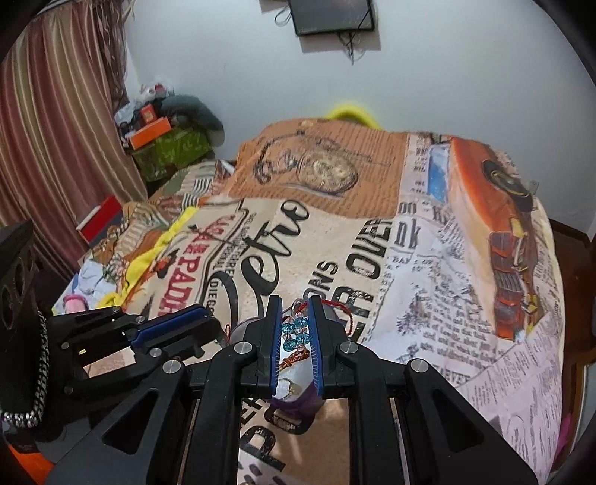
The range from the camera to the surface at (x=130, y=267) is 42.7 centimeters.
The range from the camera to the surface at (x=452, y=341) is 16.0 centimeters.
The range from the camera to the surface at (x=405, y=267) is 24.3 centimeters.
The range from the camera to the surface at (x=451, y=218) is 31.1 centimeters.
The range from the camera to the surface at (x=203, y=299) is 26.3 centimeters.
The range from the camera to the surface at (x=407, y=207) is 33.5 centimeters.
